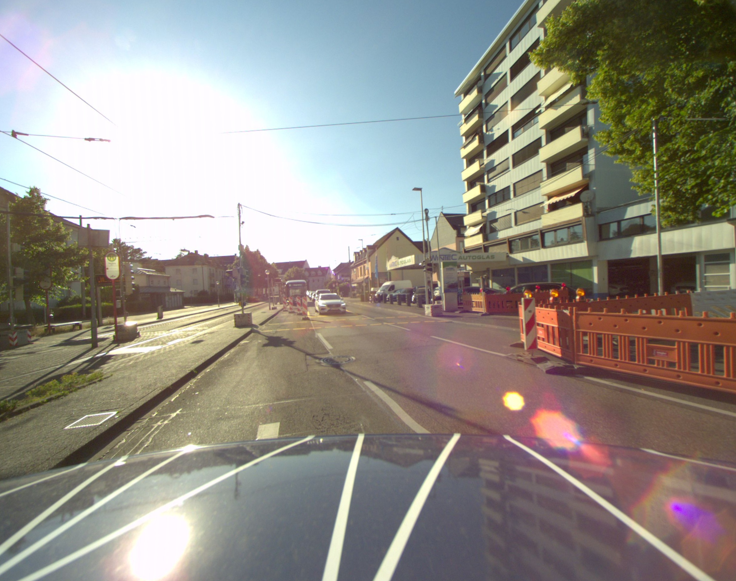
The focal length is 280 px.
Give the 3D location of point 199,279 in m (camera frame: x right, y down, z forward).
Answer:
(-45.05, -2.97, 74.40)

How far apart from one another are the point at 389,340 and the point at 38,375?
369 inches

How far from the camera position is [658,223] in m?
8.52

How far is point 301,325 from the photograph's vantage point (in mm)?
13866

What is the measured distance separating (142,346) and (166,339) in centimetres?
144

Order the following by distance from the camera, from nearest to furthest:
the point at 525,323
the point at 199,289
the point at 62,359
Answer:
the point at 525,323 → the point at 62,359 → the point at 199,289

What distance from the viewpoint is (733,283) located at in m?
13.9

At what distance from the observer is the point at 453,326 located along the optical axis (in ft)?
41.0

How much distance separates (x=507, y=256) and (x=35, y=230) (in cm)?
3221

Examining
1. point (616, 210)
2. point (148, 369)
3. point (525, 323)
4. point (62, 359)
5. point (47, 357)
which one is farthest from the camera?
point (616, 210)

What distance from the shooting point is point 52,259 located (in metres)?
14.5

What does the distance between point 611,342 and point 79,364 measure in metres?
12.8

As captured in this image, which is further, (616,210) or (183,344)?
(616,210)

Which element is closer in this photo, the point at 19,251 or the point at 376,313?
the point at 19,251

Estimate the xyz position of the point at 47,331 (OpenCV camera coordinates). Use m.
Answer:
(-16.89, 2.18, 14.47)

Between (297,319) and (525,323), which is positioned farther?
(297,319)

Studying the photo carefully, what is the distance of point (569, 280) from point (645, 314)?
654 inches

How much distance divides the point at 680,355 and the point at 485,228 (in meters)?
28.9

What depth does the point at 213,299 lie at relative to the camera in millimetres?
67819

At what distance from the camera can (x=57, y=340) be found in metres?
13.4

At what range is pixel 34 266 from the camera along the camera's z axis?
42.3 ft

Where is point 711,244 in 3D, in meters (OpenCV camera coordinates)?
(16.82, -2.24, 14.30)

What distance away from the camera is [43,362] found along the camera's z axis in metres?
8.50
